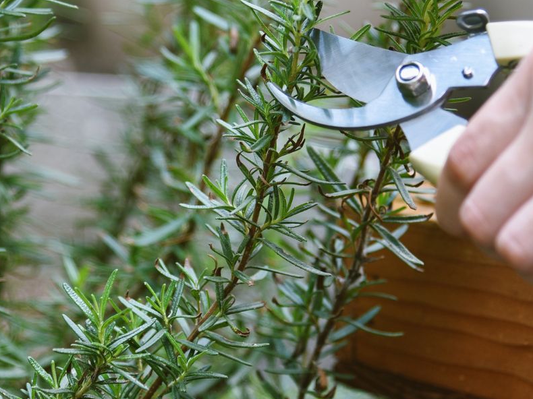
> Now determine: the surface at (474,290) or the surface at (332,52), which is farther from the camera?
surface at (474,290)
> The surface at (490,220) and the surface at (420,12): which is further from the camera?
surface at (420,12)
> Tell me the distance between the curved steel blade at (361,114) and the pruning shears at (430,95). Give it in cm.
2.6
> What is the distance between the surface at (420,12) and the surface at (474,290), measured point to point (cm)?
14.0
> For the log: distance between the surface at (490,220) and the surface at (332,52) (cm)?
9.0
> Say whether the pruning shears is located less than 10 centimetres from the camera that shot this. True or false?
false
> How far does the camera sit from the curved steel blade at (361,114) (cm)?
36.4
